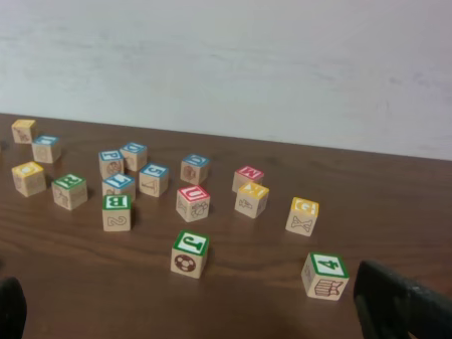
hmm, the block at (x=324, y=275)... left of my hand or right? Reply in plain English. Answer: Compared with the jaws, the block at (x=324, y=275) is off to the right.
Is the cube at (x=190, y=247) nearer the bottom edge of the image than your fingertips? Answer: No.
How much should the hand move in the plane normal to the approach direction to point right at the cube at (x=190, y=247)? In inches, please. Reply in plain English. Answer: In the gripper's own frame, pointing the fingers straight at the cube at (x=190, y=247) calls for a shift of 0.4 inches right and 4.6 inches down.
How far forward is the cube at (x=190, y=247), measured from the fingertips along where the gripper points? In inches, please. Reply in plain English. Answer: Measured along the approach axis, the fingertips are short of the cube at (x=190, y=247) by 7.3 inches.
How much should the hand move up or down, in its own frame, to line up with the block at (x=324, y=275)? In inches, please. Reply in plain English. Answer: For the arm to point straight at the block at (x=324, y=275), its up/down shift in the tool frame is 5.1 inches down.
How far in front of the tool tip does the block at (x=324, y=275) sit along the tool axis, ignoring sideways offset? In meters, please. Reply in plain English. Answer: In the gripper's forward direction, the gap from the tips to the block at (x=324, y=275) measures 0.160 meters.
